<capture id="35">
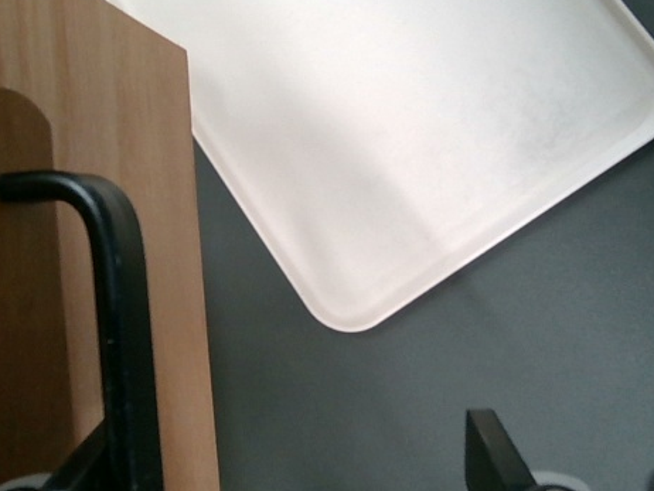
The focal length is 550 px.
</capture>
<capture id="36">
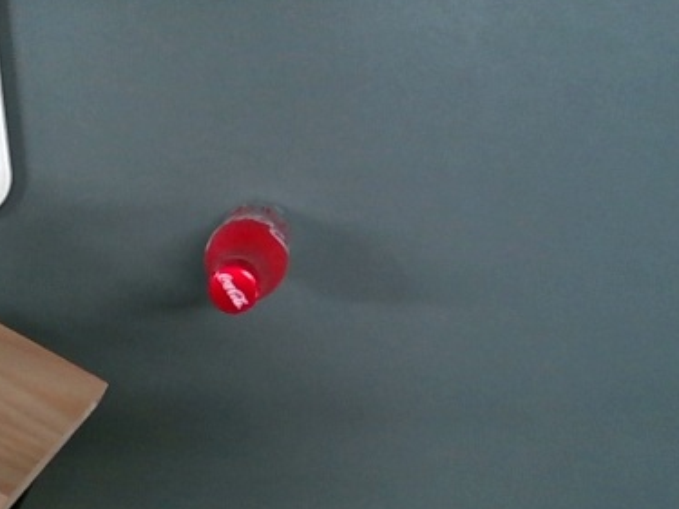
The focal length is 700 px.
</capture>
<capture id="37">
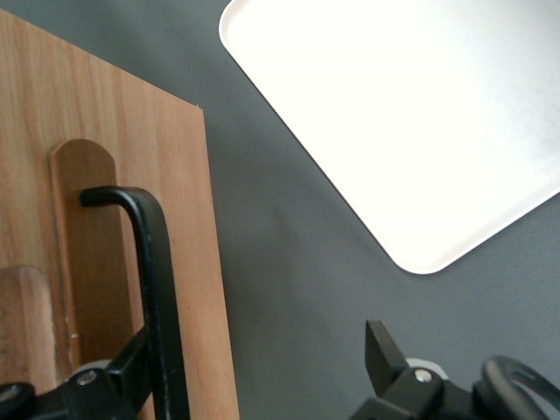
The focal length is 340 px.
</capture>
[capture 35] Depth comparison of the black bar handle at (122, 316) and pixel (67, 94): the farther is pixel (67, 94).
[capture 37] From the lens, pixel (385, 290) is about 367 millimetres away.
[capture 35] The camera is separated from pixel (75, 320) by 166 millimetres.
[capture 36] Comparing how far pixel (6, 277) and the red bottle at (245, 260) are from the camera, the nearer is the red bottle at (245, 260).
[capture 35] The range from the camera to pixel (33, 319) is 149 millimetres.
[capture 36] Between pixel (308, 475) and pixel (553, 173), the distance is 316 millimetres.
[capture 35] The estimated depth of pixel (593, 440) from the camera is 348 millimetres.
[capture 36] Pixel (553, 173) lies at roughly 558 millimetres from the camera.
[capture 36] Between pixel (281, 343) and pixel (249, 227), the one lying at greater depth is pixel (281, 343).
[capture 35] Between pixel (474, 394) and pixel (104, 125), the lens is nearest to pixel (104, 125).
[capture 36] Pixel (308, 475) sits 592 millimetres from the camera.
